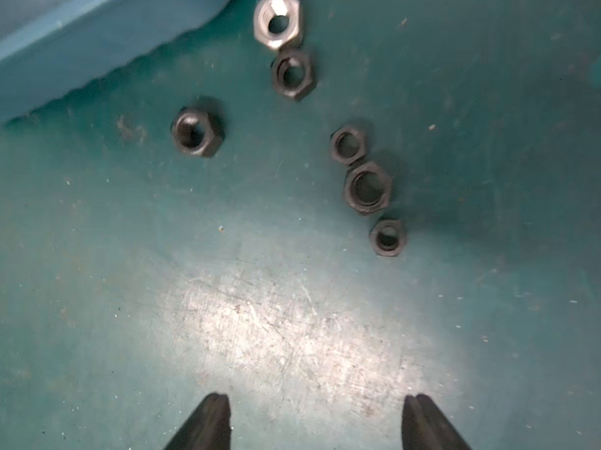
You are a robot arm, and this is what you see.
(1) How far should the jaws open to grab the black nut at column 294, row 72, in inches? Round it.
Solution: The true width of the black nut at column 294, row 72 is 1 in.
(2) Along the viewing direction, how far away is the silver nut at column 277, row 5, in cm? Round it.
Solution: The estimated depth of the silver nut at column 277, row 5 from the camera is 17 cm.
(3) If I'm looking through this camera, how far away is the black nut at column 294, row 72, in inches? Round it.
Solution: Looking through the camera, the black nut at column 294, row 72 is about 7 in away.
